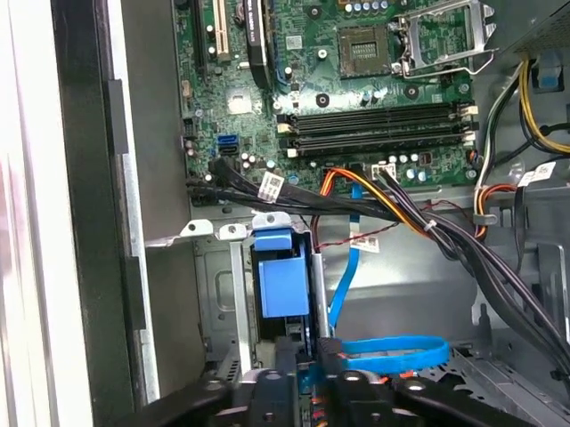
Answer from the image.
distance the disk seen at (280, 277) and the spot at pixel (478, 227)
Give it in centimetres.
19.7
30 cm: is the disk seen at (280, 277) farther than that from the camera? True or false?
False.
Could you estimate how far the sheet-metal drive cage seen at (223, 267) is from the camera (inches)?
12.5
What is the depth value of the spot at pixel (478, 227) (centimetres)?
27.9
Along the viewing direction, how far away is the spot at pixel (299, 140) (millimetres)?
291
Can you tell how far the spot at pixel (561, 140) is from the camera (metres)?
0.301
